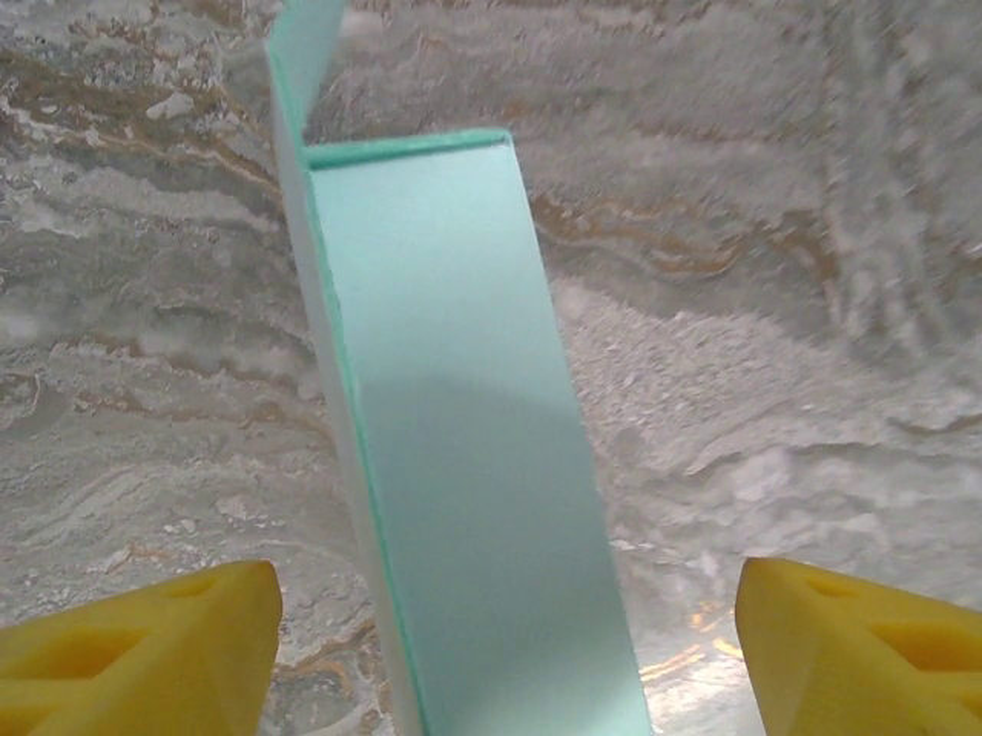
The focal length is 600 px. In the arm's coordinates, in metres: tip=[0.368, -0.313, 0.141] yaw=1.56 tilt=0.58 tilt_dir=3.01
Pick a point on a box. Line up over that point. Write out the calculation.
Box: pixel (445, 430)
Spot straight below the gripper: (500, 576)
Offset right in the picture ≈ -0.010 m
Offset up in the picture ≈ 0.025 m
Picture right, in the arm's axes = (cos(yaw), sin(yaw)) = (cos(1.56), sin(1.56)) = (0.011, 1.000)
Picture up, in the arm's axes = (-sin(yaw), cos(yaw)) = (-1.000, 0.011)
Move = offset right × picture right + offset up × picture up = -0.010 × (0.011, 1.000) + 0.025 × (-1.000, 0.011) = (-0.025, -0.010) m
Target = tip + move = (0.368, -0.313) + (-0.025, -0.010) = (0.343, -0.323) m
Distance to move = √((-0.025)² + (-0.010)²) = 0.027 m
Lined up before moving (within 0.02 m)? 0.027 ≥ 0.02, so no
